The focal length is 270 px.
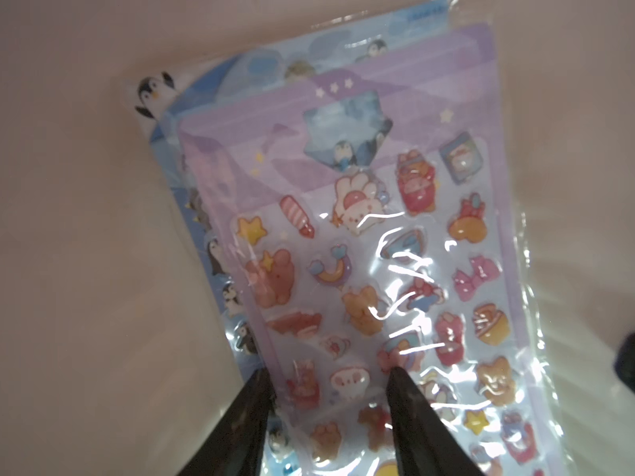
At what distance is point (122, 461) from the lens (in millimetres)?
113

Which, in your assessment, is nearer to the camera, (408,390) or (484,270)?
(408,390)

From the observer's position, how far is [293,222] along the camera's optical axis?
0.09 m

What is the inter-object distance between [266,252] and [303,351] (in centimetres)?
3.8

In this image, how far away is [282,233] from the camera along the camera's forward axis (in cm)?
9.2

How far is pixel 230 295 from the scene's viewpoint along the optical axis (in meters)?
0.10

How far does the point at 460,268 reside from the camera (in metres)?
0.10

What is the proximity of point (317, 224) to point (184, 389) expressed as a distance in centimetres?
8.4

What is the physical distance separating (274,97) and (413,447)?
100mm

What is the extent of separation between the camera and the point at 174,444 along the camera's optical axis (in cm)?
11.3

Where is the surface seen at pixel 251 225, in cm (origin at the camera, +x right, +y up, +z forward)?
(-2.2, 0.4, 9.1)

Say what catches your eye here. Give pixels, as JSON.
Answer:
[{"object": "blue penguin sheet", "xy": [171, 136]}]

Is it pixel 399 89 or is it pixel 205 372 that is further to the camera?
pixel 205 372

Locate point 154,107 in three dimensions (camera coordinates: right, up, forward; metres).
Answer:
(-0.050, 0.037, 0.082)

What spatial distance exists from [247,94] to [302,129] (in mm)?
19

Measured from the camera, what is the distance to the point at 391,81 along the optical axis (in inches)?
3.16

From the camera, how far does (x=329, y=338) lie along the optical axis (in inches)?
3.99
